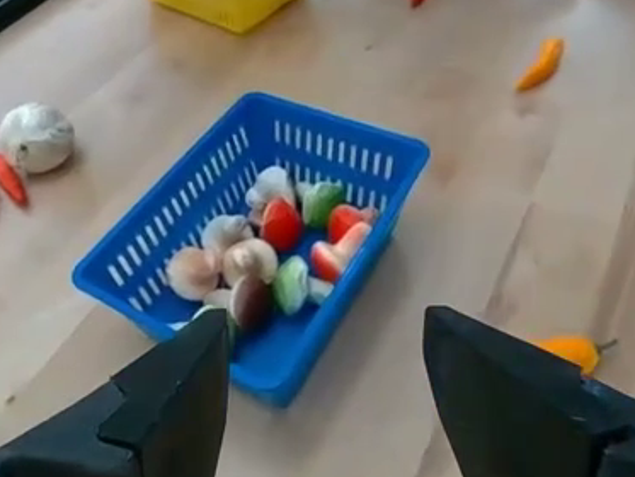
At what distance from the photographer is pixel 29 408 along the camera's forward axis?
26.1cm

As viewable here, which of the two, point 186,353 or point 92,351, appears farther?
point 92,351

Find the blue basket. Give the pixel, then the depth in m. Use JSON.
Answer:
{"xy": [150, 263], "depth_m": 0.280}

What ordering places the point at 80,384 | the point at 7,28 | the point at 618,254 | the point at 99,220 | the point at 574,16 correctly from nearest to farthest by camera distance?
the point at 80,384 → the point at 618,254 → the point at 99,220 → the point at 574,16 → the point at 7,28

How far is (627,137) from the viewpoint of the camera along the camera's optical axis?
1.190 ft

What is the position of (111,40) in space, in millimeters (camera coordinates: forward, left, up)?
(477, 184, 177)

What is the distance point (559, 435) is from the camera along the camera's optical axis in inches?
2.56

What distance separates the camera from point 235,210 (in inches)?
13.04

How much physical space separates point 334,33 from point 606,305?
0.30 meters

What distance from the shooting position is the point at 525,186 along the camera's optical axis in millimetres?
340

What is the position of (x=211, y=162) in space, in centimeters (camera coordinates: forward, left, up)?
(30.2, 5.9, 4.2)

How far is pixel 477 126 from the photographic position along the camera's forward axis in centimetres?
37.6

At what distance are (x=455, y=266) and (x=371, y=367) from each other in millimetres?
76

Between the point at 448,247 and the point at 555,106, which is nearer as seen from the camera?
the point at 448,247

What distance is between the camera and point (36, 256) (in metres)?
0.32

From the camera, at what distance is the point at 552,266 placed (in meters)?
0.30

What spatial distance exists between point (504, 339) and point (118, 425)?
0.06 m

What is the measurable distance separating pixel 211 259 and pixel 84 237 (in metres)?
0.10
